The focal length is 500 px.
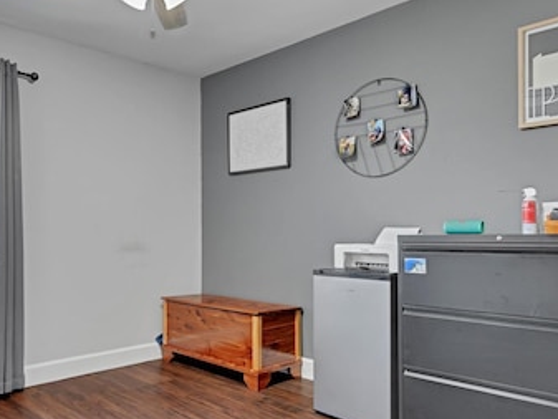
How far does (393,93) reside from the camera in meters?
3.38

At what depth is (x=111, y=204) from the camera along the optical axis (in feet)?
12.7

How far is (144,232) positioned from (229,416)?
5.91 ft

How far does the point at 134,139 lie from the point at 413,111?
2154 mm

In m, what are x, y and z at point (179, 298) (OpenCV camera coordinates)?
(-0.84, 0.75, 4.06)

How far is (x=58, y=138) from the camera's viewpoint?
11.5 feet

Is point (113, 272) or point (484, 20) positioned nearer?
point (484, 20)

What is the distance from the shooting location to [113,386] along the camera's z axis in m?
3.31

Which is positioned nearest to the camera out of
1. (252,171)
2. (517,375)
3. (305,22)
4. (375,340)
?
(517,375)

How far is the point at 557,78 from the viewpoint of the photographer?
279cm

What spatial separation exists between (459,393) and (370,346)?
0.48 metres

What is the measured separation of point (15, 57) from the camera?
10.8ft

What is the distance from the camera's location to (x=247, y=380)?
11.3 ft

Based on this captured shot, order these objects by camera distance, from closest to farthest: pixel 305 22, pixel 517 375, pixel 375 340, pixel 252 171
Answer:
1. pixel 517 375
2. pixel 375 340
3. pixel 305 22
4. pixel 252 171

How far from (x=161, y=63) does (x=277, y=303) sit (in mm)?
2231

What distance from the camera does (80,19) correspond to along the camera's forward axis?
126 inches

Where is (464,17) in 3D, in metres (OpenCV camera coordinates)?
(1.02, -1.09, 3.11)

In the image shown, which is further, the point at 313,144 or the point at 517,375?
the point at 313,144

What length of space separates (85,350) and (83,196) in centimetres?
119

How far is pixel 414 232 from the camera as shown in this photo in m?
3.24

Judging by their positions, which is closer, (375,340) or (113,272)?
(375,340)

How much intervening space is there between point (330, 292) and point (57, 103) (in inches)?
93.6

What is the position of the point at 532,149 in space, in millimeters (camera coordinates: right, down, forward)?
(1270, -303, 2865)
